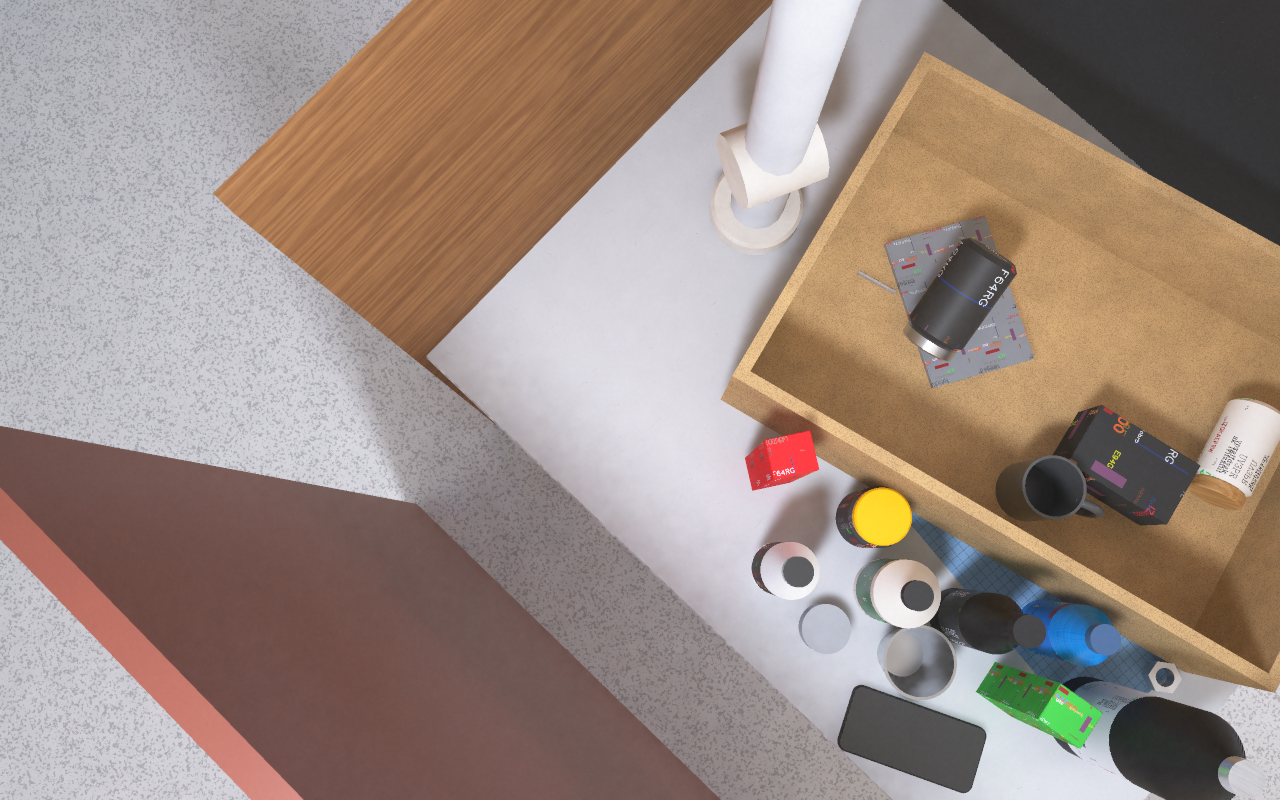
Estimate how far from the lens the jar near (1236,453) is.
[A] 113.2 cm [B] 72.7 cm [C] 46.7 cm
A
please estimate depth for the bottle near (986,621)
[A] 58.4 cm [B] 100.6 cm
B
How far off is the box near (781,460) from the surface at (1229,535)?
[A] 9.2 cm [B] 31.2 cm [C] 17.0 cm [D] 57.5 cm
D
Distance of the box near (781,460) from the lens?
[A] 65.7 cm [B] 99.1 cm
B
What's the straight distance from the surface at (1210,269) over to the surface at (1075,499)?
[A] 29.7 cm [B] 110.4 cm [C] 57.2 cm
A
